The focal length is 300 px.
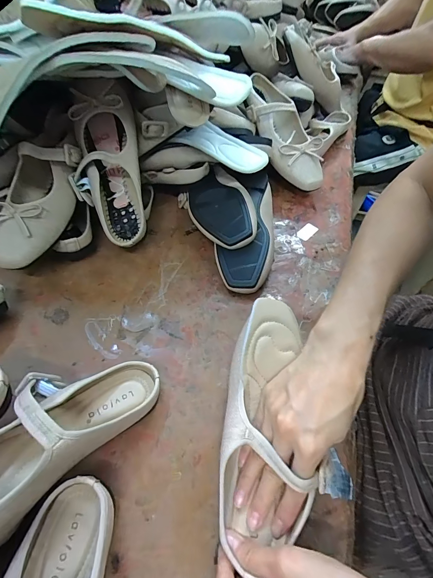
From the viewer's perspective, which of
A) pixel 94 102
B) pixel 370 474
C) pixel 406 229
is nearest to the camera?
pixel 406 229

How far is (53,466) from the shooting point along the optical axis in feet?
0.754

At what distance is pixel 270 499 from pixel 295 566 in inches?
1.96

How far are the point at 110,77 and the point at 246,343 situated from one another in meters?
0.363

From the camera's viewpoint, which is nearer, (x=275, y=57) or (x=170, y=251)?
(x=170, y=251)

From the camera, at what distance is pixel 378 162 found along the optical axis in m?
0.836

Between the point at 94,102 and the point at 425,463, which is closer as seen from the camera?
the point at 425,463

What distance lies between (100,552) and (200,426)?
124mm

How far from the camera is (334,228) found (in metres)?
0.492

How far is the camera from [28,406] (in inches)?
9.34

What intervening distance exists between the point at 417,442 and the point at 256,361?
0.613 feet

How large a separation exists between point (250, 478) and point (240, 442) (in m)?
0.037

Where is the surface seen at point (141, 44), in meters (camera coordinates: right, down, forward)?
(-0.084, -0.274, 0.336)

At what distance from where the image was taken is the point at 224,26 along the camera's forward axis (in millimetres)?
400

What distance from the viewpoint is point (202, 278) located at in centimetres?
42.4

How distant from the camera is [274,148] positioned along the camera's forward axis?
500 millimetres

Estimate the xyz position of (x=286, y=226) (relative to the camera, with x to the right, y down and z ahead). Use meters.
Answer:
(0.116, -0.103, 0.494)

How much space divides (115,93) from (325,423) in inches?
17.41

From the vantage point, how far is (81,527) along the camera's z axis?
0.242 meters

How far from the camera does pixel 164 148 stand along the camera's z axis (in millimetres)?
443

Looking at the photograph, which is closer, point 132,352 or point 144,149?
point 132,352

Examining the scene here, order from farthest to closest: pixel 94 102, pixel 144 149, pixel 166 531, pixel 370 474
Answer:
pixel 144 149, pixel 94 102, pixel 370 474, pixel 166 531

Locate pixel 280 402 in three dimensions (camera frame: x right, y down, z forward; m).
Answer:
(0.056, 0.098, 0.260)
